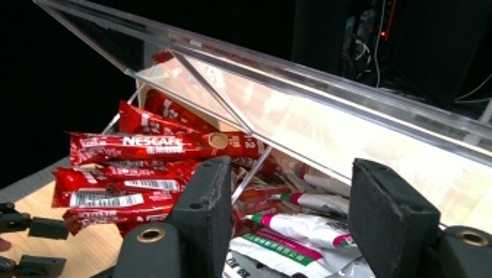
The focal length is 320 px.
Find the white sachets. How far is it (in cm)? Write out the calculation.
Location: (298, 239)
Opposite edges: (298, 240), (305, 213)
Size in the image = √((305 - 298)² + (240 - 213)²) = 28 px
Actual size ≈ 1.5 cm
Distance = focal length · actual size / size in the image = 320 · 1.5 / 28 = 17.1 cm
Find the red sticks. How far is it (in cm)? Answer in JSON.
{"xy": [154, 147], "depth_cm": 20.8}
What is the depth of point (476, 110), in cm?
169.1
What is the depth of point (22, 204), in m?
0.48
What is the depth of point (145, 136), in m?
0.21
